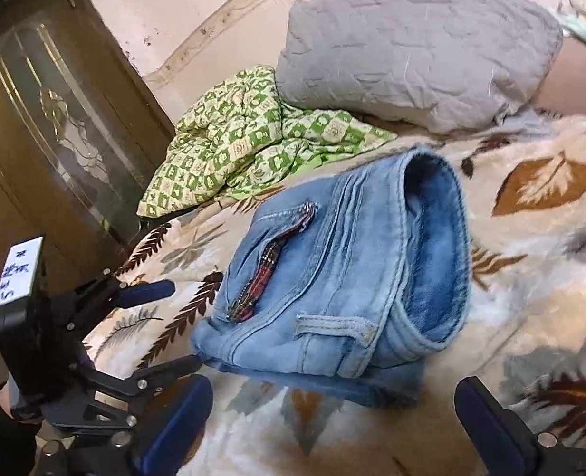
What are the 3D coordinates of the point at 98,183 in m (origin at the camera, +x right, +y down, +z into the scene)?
(-0.799, -0.258, 0.999)

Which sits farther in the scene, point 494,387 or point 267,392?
point 267,392

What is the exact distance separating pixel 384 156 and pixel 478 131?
16.0 cm

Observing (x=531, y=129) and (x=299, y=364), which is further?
(x=531, y=129)

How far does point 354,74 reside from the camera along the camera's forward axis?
1.511ft

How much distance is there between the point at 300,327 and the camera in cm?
17.7

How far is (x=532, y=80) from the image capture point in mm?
306

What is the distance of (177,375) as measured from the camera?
0.181 metres

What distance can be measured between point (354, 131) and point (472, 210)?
30.4cm

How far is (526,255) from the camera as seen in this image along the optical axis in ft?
0.618

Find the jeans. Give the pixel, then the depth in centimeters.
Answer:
[341, 283], 18.3 centimeters

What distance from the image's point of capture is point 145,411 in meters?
0.156

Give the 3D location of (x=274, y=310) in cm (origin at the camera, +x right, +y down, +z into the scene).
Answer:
(-1.3, 5.2, 20.5)

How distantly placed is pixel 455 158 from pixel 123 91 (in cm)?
134.1

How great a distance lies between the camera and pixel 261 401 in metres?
0.211

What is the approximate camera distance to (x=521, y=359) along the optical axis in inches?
4.71

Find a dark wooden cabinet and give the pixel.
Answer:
(41,146)

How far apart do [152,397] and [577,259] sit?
31.4cm
